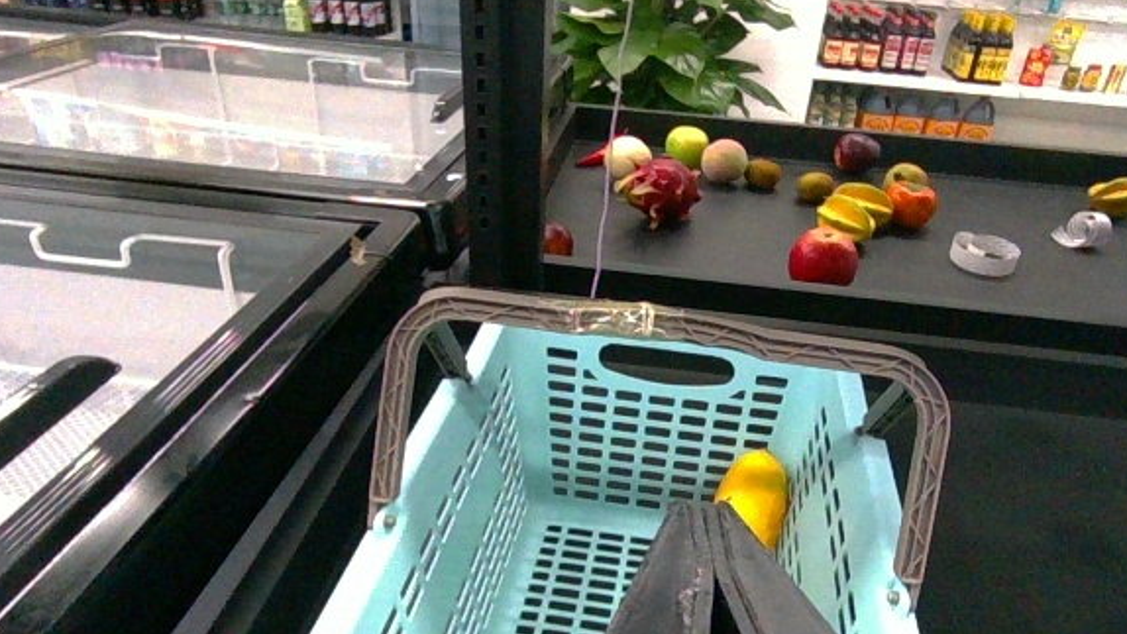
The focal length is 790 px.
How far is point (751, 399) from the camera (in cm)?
64.2
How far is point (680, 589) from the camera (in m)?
0.08
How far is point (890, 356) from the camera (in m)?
0.38
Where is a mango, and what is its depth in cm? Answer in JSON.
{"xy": [754, 493], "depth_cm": 61.9}
